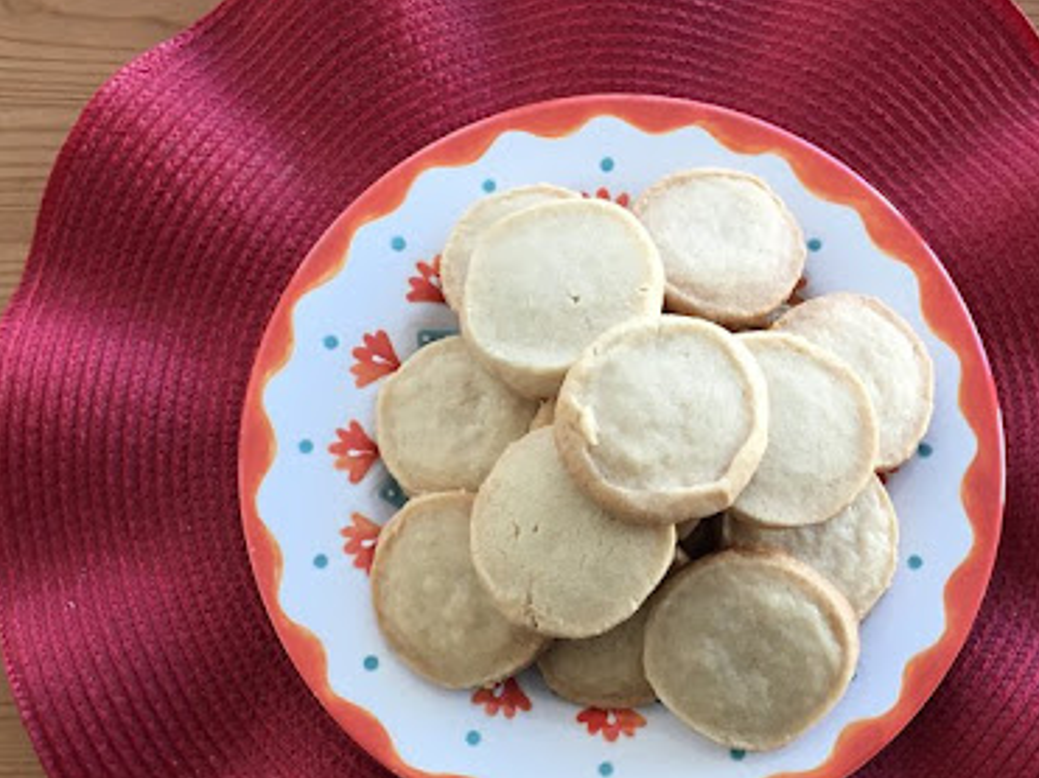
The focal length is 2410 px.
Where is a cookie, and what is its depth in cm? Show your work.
Location: (749, 647)
Opposite edges: (645, 650), (855, 645)
Span in pixels = √((855 − 645)² + (650 − 645)²) = 210 px
Physical span ≈ 6.1 cm
Distance from the camera = focal length × physical span ÷ span in pixels = 2410 × 6.1 ÷ 210 = 70.0 cm
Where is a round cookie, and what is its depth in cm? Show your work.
Location: (662, 418)
Opposite edges: (567, 463), (763, 376)
Span in pixels = √((763 − 567)² + (463 − 376)²) = 214 px
Physical span ≈ 6.0 cm
Distance from the camera = focal length × physical span ÷ span in pixels = 2410 × 6.0 ÷ 214 = 67.6 cm
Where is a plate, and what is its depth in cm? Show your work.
Location: (354, 488)
Opposite edges: (253, 370), (970, 617)
Span in pixels = √((970 − 253)² + (617 − 370)²) = 758 px
Physical span ≈ 22.7 cm
Distance from the camera = focal length × physical span ÷ span in pixels = 2410 × 22.7 ÷ 758 = 72.2 cm
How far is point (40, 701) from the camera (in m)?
0.73
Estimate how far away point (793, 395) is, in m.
0.69
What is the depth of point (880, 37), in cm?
75.7
